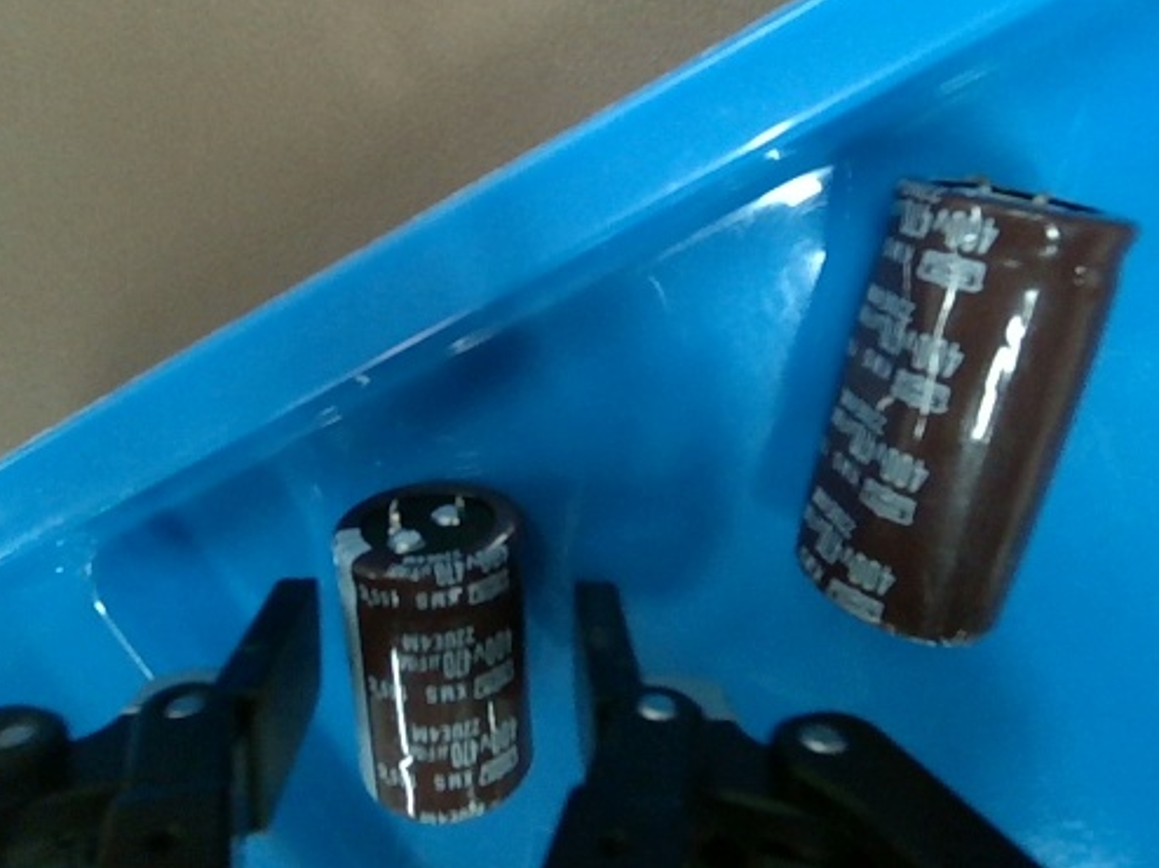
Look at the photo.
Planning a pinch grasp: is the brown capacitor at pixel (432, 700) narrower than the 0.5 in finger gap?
no

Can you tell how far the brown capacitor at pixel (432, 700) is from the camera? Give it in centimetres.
about 13.5 cm

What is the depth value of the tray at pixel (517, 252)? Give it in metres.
about 0.112 m

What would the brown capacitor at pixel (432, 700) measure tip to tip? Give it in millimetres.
about 52 mm

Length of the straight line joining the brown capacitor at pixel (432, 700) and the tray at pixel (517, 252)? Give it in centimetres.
about 7.0 cm

